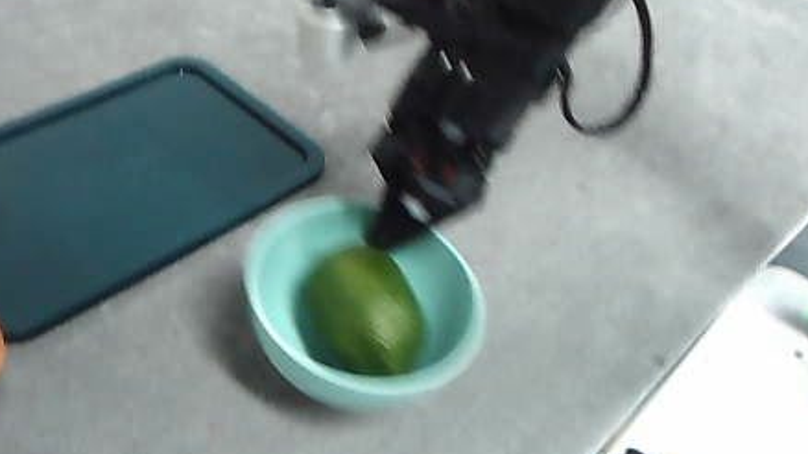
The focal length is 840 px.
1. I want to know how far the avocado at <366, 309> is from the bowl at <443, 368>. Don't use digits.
Five centimetres.
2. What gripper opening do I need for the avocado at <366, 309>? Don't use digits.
Six centimetres.
